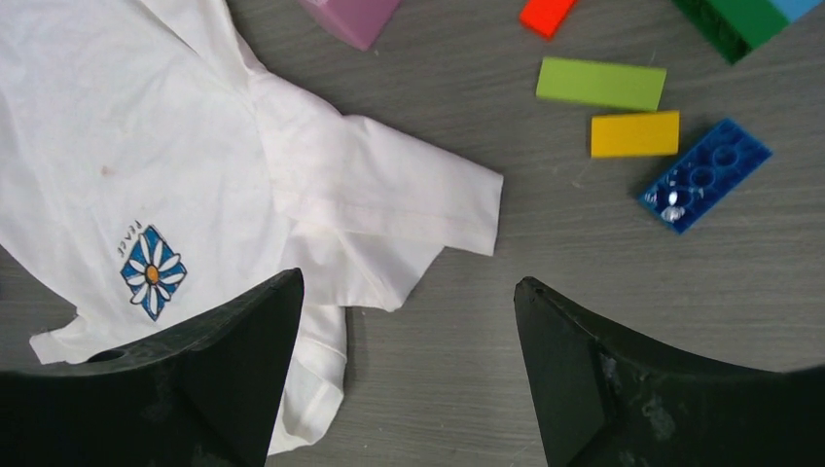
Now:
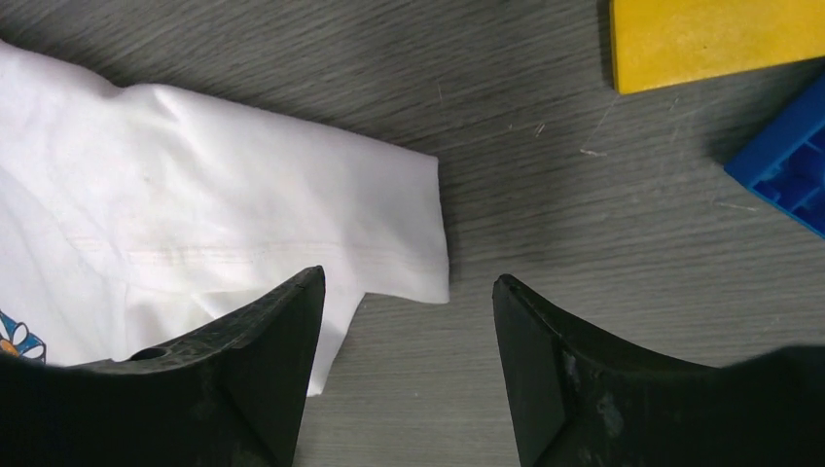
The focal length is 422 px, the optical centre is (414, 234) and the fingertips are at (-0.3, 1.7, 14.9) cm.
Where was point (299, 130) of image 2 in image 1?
[436, 152]
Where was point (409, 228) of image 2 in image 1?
[481, 211]
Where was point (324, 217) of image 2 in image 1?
[435, 199]
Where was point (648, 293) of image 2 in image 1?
[599, 264]
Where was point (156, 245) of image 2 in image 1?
[332, 197]
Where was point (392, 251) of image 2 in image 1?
[469, 223]
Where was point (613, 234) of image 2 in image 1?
[584, 229]
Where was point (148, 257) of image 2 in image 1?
[326, 203]
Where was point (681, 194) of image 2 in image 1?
[617, 211]
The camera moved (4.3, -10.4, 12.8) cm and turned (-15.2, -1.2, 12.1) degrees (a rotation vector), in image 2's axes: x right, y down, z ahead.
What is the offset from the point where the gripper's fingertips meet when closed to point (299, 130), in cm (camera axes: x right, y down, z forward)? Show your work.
Same point in image 1: (436, 152)
Lens distortion: small
Corrected for the turn = (436, 152) rotated by (15.2, 1.2, -12.1) degrees = (415, 23)
Parallax in x = 415 − 299 = 116 px
Pixels from centre = 415 − 414 = 1 px
Depth = (focal length × move right − pixels from centre × move ahead) ÷ parallax = (422 × 4.3 − 1 × 12.8) ÷ 116 = (1814.6 − 12.8) ÷ 116 = 1801.8 ÷ 116 = 15.5 cm
Right of the camera = (x − centre x) × depth ÷ focal length = (299 − 414) × 15.5 ÷ 422 = -4.2 cm
Down from the camera = (y − centre y) × depth ÷ focal length = (130 − 234) × 15.5 ÷ 422 = -3.8 cm
Offset = (right, down, depth) − fingertips = (-4.2, -3.8, 15.5) − (-0.3, 1.7, 14.9) = (-3.9, -5.5, 0.6) cm
Would the fingertips close on that exact spot? no
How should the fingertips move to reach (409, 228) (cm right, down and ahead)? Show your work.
Same point in image 1: (481, 211)
Lens distortion: small
Corrected for the turn = (481, 211) rotated by (15.2, 1.2, -12.1) degrees = (475, 79)
Parallax in y = 79 − 228 = -149 px
Pixels from centre = 79 − 234 = -155 px
Depth = (focal length × move down − pixels from centre × move ahead) ÷ parallax = (422 × (-10.4) − (-155) × 12.8) ÷ (-149) = (-4388.8 − (-1984)) ÷ (-149) = -2404.8 ÷ (-149) = 16.1 cm
Right of the camera = (x − centre x) × depth ÷ focal length = (409 − 414) × 16.1 ÷ 422 = -0.2 cm
Down from the camera = (y − centre y) × depth ÷ focal length = (228 − 234) × 16.1 ÷ 422 = -0.2 cm
Offset = (right, down, depth) − fingertips = (-0.2, -0.2, 16.1) − (-0.3, 1.7, 14.9) = (0.1, -1.9, 1.2) cm
Would the fingertips close on that exact spot? no
